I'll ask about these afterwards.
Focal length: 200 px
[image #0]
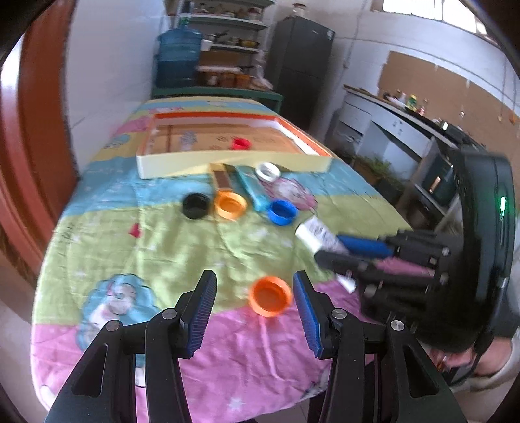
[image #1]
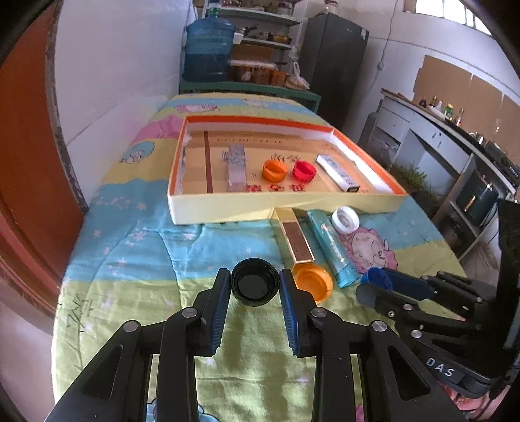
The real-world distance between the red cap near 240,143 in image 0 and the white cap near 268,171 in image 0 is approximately 9.4 cm.
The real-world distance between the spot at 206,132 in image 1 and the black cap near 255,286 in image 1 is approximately 29.9 cm.
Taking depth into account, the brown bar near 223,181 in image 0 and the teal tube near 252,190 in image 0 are 3.6 cm apart.
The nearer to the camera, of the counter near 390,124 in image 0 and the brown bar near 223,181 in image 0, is the brown bar.
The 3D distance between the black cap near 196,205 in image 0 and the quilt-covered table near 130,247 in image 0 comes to 8.1 cm.
